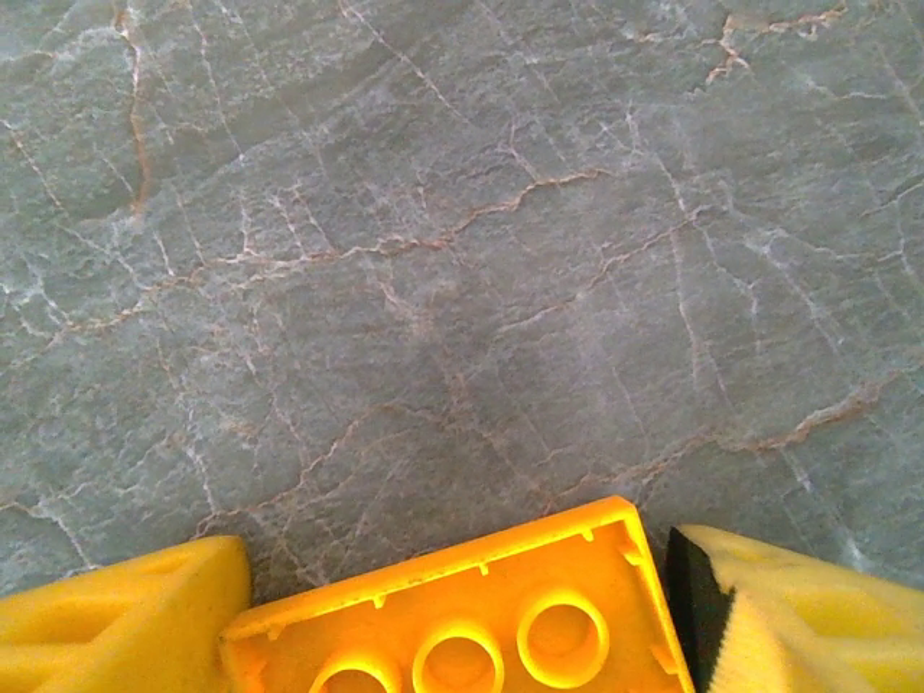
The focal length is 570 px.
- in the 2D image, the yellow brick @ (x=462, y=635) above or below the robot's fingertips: below
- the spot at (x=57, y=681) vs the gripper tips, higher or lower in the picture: lower
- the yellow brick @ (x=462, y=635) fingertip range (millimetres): 14
